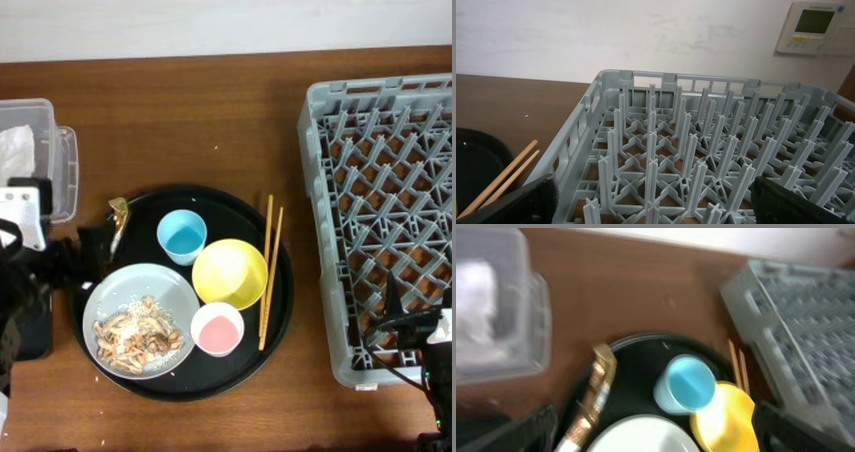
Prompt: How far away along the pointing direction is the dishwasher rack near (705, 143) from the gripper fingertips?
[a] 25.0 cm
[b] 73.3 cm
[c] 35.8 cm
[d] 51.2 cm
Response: [a]

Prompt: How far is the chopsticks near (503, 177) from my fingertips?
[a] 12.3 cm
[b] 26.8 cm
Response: [b]

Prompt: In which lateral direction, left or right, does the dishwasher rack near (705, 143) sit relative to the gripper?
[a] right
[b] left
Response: [a]

